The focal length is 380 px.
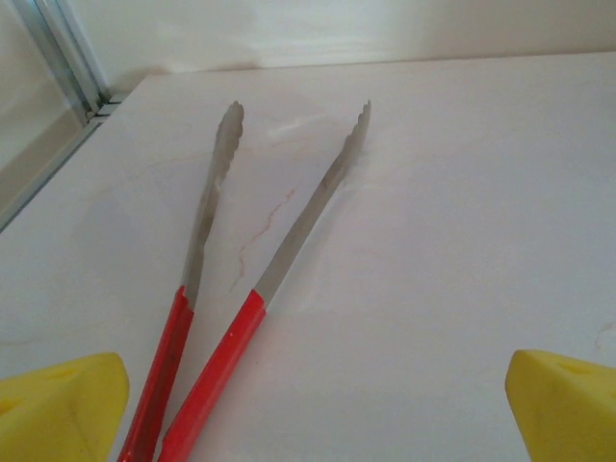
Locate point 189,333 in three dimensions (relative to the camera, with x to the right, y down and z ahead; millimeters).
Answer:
(-62, 53, 195)

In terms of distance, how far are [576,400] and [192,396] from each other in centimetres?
12.7

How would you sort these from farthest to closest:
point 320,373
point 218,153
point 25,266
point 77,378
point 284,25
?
point 284,25 > point 218,153 > point 25,266 > point 320,373 > point 77,378

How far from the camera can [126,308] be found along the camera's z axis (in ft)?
0.688

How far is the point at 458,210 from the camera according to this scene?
241 mm

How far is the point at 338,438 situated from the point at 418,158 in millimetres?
203

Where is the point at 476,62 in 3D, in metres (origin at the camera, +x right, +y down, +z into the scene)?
(0.178, -0.178, 0.396)

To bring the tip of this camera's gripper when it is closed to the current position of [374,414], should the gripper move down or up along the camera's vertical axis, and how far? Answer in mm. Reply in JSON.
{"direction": "down", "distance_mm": 43}

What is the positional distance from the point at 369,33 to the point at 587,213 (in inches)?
11.31

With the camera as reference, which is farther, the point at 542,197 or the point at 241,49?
the point at 241,49

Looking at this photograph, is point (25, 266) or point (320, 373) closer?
point (320, 373)

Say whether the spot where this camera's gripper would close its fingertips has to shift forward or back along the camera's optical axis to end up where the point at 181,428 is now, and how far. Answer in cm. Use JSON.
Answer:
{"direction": "forward", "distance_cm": 4.7}

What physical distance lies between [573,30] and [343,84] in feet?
0.798

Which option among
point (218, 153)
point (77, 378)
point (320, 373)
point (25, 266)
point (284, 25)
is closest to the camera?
point (77, 378)

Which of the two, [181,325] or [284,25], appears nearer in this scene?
[181,325]

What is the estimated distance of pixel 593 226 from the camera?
0.726ft

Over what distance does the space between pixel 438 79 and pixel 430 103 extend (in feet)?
0.171

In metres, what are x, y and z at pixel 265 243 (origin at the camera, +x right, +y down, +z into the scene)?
(-0.027, 0.008, 0.235)

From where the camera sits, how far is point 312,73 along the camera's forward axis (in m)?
0.414

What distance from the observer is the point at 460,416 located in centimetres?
15.5

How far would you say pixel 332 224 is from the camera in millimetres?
242

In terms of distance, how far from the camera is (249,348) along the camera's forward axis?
0.609 ft

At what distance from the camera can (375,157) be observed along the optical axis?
290mm

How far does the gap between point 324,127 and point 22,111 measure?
312 mm

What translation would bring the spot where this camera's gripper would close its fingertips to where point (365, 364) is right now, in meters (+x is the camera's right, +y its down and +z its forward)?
(0.025, 0.027, 0.082)

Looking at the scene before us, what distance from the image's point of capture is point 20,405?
0.221ft

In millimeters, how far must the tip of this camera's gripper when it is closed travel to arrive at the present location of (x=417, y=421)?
88
